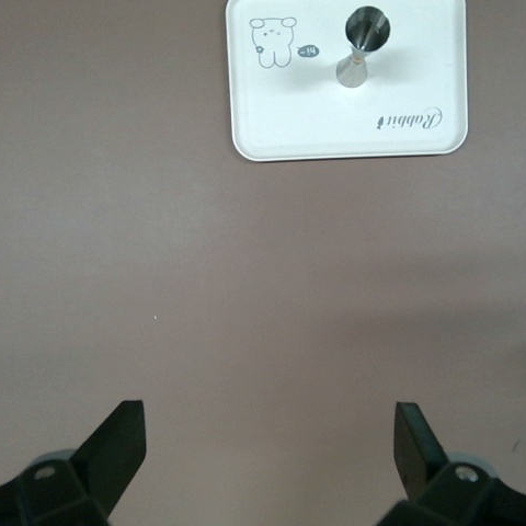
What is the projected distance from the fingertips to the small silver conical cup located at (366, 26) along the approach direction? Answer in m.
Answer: About 0.299m, forward only.
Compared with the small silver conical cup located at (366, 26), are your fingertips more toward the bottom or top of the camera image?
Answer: The fingertips are nearer the bottom of the camera image than the small silver conical cup located at (366, 26).
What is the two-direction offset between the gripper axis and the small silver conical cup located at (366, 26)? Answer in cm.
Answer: The gripper should go 8.3cm right and 28.6cm up.
